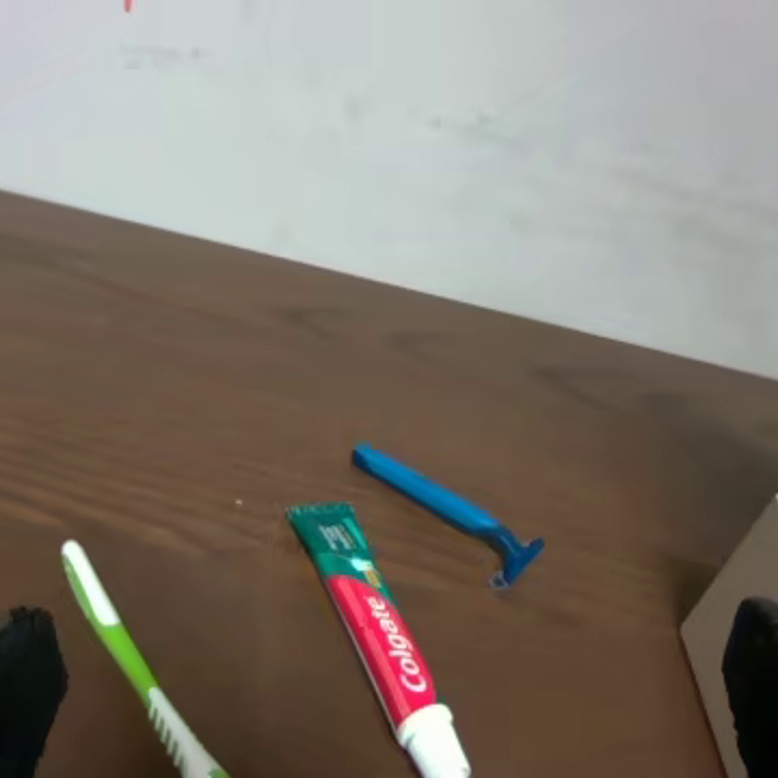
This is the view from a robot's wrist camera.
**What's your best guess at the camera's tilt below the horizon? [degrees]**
31

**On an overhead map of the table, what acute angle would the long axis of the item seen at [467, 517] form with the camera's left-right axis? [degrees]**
30

